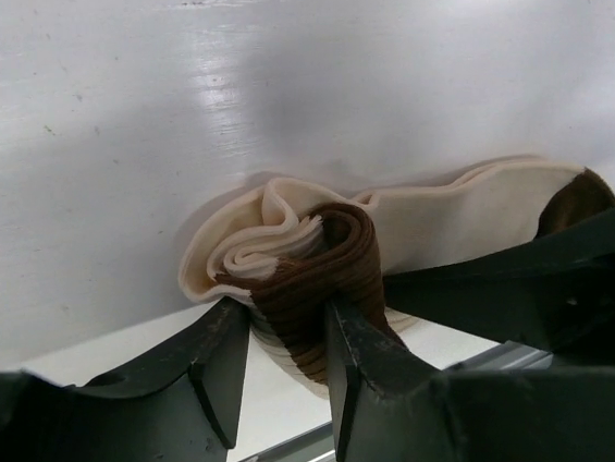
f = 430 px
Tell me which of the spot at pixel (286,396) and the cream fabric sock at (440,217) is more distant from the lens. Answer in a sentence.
The spot at pixel (286,396) is the more distant one.
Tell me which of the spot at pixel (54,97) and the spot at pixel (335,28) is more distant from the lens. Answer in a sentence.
The spot at pixel (335,28) is the more distant one.
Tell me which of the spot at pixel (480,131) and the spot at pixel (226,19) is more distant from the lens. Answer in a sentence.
The spot at pixel (480,131) is the more distant one.
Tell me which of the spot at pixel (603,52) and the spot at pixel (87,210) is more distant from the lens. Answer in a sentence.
The spot at pixel (603,52) is the more distant one.
